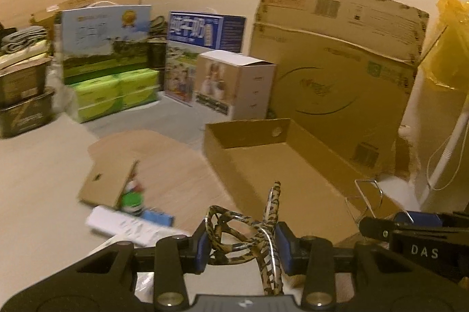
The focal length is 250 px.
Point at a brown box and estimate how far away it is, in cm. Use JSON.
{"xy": [250, 154], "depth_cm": 54.1}
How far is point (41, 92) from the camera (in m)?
0.487
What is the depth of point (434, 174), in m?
0.803
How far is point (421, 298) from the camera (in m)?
0.050
